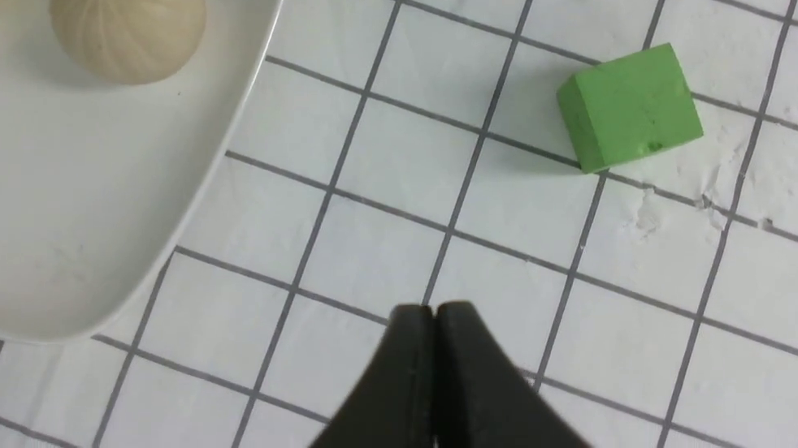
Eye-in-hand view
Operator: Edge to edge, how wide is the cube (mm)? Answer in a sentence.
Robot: I'd put it at 46 mm.
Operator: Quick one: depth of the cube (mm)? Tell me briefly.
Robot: Estimated at 253 mm.
